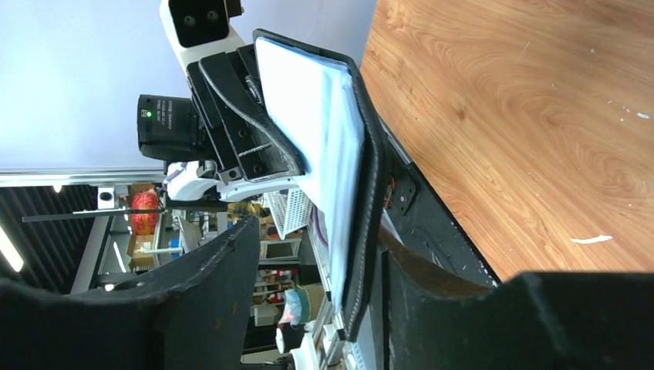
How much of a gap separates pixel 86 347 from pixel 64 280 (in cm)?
510.7

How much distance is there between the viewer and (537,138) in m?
0.328

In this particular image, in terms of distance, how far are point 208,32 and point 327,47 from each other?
53.4 centimetres

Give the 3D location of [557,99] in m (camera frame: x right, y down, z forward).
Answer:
(0.219, -0.078, 0.307)

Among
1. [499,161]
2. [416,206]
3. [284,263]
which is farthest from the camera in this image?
[284,263]

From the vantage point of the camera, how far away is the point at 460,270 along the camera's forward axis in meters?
0.440

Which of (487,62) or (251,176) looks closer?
(251,176)

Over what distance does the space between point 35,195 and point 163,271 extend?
455.0 cm

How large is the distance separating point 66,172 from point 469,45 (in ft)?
2.944

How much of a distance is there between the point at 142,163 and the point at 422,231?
69.8 cm

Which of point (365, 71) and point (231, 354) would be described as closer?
point (231, 354)

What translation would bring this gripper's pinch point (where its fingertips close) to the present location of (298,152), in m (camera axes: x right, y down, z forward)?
(-0.009, -0.036, 0.045)

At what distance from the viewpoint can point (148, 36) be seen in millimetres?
641

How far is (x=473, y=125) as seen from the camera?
0.411 meters

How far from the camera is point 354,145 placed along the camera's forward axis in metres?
0.103

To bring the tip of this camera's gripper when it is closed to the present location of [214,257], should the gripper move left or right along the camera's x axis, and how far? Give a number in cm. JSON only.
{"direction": "left", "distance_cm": 2.5}

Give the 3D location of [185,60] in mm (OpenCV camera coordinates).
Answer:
(-108, -96, 258)

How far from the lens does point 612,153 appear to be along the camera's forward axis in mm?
265

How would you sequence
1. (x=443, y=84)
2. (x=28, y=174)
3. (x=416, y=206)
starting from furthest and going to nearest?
(x=28, y=174) → (x=416, y=206) → (x=443, y=84)

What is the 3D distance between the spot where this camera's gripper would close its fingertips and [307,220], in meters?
0.997

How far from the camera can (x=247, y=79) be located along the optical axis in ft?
0.799

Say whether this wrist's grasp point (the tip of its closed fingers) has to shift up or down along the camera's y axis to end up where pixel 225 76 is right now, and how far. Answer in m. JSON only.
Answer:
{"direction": "up", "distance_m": 0.096}

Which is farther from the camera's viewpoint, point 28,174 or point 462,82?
point 28,174

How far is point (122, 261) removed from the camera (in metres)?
4.309

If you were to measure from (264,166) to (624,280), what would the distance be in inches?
9.44

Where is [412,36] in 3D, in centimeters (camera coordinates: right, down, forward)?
(14.4, -23.6, 53.0)

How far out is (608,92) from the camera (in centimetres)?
26.7
